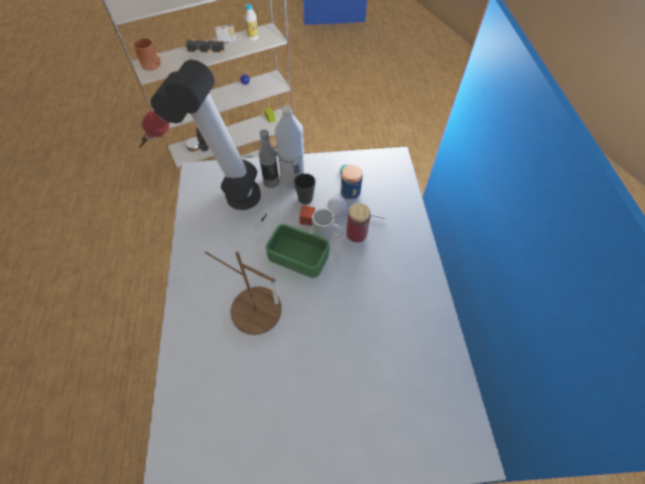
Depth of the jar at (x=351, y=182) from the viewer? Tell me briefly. It's roughly 4.3 ft from the lens.
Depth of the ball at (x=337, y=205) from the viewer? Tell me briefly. It's roughly 4.3 ft from the lens.
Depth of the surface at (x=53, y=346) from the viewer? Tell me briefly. It's roughly 6.7 ft from the lens.
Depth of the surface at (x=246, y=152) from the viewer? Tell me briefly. It's roughly 9.2 ft from the lens.
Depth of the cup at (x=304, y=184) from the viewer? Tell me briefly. It's roughly 4.5 ft from the lens.
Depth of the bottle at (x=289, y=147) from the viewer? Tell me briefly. It's roughly 4.1 ft from the lens.
